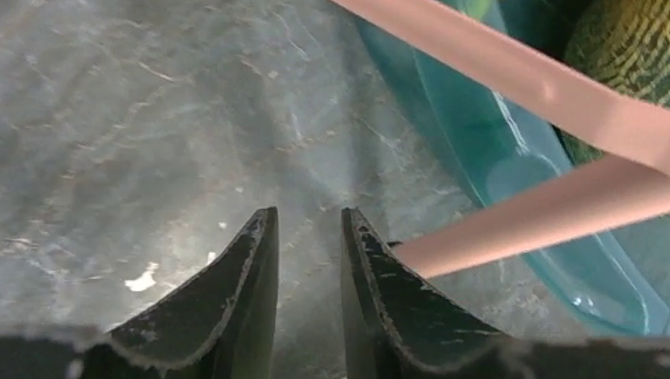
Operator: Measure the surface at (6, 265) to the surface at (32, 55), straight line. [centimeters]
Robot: 5.9
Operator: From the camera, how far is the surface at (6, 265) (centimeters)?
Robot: 16.3
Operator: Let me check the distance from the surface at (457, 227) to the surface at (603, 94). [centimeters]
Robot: 7.5
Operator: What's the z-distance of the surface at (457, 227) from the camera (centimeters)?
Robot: 16.0
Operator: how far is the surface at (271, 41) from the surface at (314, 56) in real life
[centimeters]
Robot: 1.8
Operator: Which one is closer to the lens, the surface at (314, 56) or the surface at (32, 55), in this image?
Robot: surface at (32, 55)
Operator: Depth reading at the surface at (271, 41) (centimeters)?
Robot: 20.1
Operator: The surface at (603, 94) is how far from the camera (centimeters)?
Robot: 8.9
